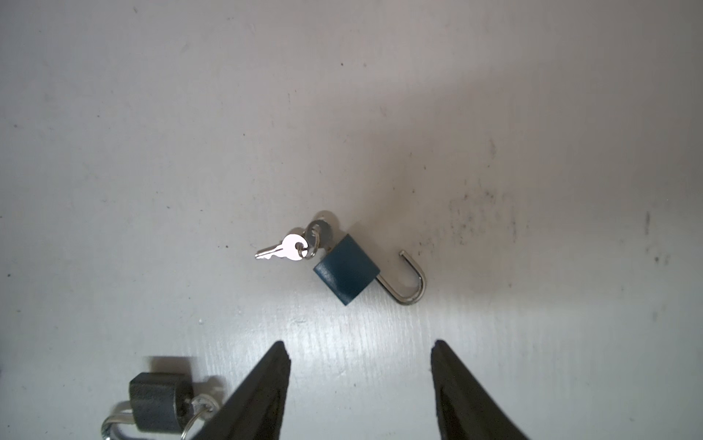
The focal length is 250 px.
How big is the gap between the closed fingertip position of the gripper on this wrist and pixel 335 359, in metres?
0.051

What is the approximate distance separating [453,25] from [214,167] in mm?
138

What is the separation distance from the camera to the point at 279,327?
0.138m

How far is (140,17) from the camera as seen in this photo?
13.0cm

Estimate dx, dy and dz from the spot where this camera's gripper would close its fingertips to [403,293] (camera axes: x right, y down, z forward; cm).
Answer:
(2.4, -1.1, 3.7)

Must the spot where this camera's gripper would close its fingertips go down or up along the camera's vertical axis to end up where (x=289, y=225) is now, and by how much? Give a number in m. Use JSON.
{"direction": "up", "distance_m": 0.045}

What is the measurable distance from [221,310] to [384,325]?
0.302 ft

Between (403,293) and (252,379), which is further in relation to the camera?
(403,293)

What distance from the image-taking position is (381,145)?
0.411 feet

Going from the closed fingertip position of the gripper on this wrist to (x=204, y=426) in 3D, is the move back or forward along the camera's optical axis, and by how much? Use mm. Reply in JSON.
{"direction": "back", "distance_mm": 35}

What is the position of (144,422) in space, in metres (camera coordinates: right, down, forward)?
(-0.120, 0.108, 0.137)

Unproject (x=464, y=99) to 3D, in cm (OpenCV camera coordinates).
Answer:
(5.1, -5.2, 12.1)

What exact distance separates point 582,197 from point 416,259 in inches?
3.33

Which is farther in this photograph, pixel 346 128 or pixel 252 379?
pixel 346 128

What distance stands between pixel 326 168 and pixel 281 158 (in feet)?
0.081

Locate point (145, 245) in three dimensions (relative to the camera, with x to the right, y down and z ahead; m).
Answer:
(-0.123, 0.017, 0.140)

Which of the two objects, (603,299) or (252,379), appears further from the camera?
(603,299)

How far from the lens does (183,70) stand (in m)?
0.130

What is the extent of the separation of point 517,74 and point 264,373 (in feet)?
0.514

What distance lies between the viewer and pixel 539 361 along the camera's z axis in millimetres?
128

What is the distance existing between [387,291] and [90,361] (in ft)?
0.607

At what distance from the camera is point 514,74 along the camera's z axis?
0.118m

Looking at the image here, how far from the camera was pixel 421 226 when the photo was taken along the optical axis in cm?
12.7

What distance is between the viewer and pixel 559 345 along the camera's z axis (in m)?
0.126

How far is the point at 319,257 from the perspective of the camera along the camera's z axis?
0.434 ft
